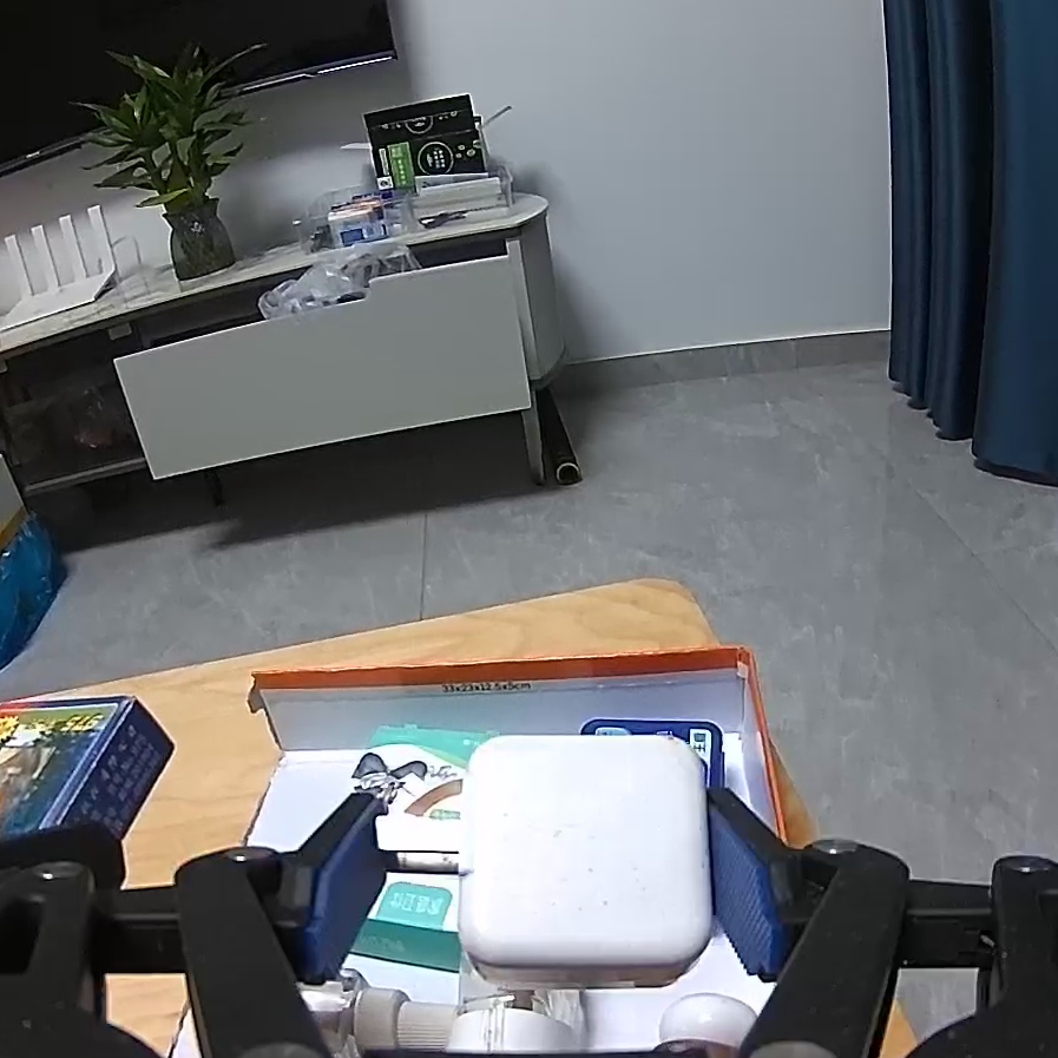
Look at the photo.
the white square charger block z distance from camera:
12cm
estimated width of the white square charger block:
4cm
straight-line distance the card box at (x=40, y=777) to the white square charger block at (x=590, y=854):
13cm
